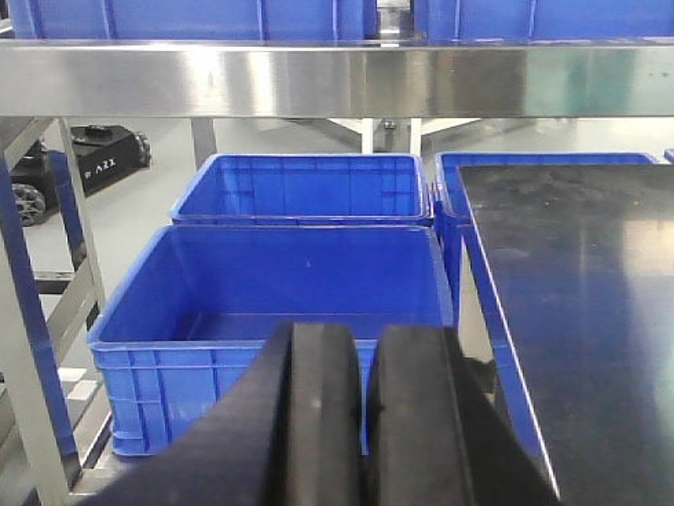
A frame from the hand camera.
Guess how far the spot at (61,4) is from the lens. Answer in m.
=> About 0.588 m
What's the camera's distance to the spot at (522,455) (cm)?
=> About 8.5 cm
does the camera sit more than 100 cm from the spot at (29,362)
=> No
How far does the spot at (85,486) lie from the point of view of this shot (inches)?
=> About 32.6 in
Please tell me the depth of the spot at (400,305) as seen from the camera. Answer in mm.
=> About 1131 mm
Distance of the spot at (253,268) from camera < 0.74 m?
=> No
